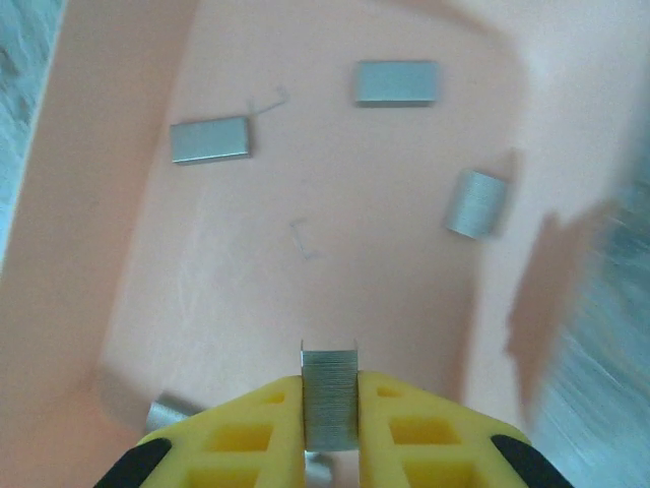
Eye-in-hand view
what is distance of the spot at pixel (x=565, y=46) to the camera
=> 12.7 centimetres.
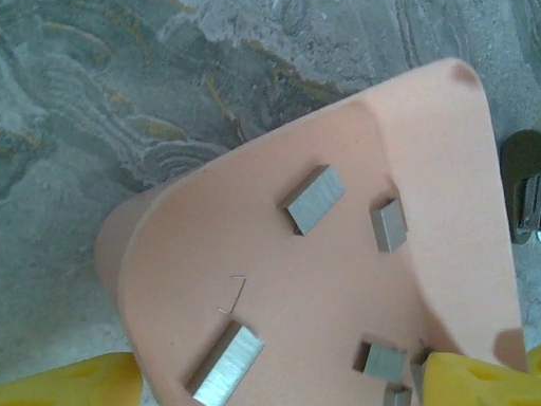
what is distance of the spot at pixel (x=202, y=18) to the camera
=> 12.3 centimetres.
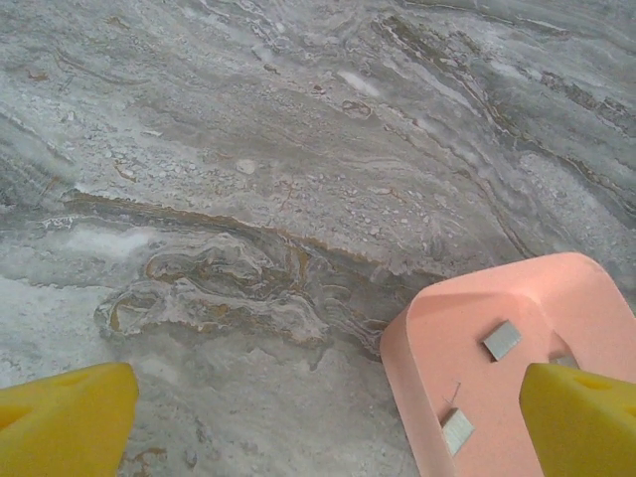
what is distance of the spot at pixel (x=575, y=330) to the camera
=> 22.0 centimetres.
